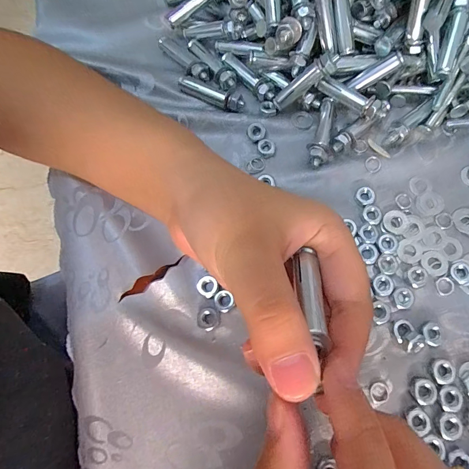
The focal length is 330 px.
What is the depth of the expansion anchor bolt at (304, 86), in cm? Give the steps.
Endpoints: (273, 104), (338, 55)
True span ≈ 5.8 cm
Span in the image = √((338 − 273)² + (104 − 55)²) = 81 px
Depth = focal length × true span / span in the image = 330 × 5.8 / 81 = 23.6 cm
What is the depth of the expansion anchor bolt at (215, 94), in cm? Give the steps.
Endpoints: (178, 83), (244, 107)
True span ≈ 5.4 cm
Span in the image = √((244 − 178)² + (107 − 83)²) = 70 px
Depth = focal length × true span / span in the image = 330 × 5.4 / 70 = 25.5 cm
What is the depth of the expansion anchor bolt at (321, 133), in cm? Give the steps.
Endpoints: (326, 97), (315, 168)
True span ≈ 5.2 cm
Span in the image = √((326 − 315)² + (168 − 97)²) = 72 px
Depth = focal length × true span / span in the image = 330 × 5.2 / 72 = 23.8 cm
